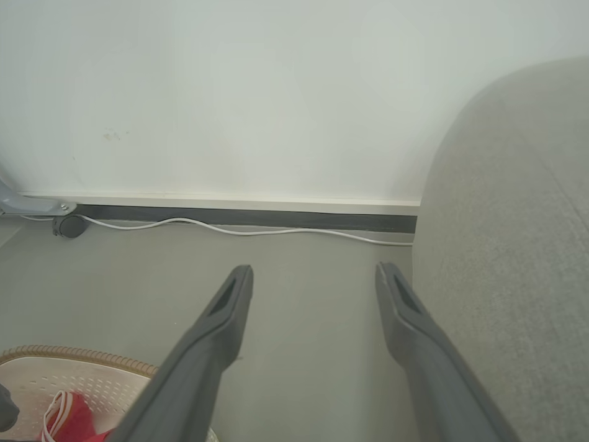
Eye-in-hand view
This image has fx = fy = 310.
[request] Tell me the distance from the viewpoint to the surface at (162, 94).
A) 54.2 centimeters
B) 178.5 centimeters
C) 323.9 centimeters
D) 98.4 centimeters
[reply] A
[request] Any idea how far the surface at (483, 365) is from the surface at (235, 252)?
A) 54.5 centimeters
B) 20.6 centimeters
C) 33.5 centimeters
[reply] A
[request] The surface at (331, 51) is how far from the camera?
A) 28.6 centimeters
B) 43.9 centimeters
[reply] B
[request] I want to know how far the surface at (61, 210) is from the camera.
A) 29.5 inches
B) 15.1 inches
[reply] A
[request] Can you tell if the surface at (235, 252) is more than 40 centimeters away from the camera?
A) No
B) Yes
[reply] B
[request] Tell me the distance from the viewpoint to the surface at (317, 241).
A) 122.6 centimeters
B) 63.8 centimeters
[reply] B
